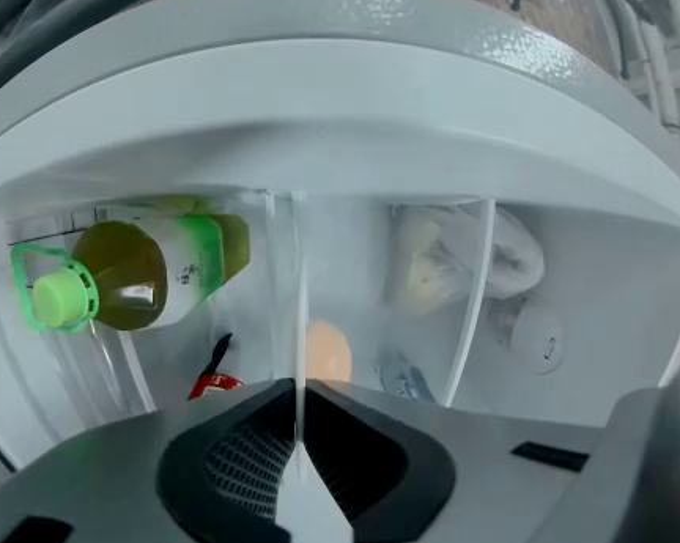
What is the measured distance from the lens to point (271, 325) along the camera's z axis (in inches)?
18.27

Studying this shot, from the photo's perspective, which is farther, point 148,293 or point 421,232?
point 421,232

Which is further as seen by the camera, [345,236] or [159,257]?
[345,236]

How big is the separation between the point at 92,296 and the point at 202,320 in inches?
12.97

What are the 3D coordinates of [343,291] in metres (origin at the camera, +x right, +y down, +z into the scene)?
(0.009, 0.044, 0.516)

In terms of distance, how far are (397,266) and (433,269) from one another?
0.288 ft

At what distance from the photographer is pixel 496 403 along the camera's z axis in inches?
16.43

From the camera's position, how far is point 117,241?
10.9cm

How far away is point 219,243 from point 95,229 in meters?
0.12

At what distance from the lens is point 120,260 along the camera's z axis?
0.358 ft

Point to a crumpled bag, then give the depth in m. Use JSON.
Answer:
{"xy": [447, 255], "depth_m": 0.382}

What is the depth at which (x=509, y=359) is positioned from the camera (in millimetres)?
403

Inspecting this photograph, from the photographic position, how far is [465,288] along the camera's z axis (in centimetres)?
40.8

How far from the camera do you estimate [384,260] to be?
51.0cm

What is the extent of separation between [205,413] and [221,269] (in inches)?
7.17

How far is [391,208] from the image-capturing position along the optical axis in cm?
48.0

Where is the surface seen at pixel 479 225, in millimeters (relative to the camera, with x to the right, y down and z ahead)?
(202, -64, 325)

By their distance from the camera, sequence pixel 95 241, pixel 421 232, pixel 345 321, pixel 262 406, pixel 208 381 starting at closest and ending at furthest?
1. pixel 262 406
2. pixel 95 241
3. pixel 208 381
4. pixel 421 232
5. pixel 345 321

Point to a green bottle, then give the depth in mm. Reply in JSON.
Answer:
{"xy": [140, 274], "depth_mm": 117}
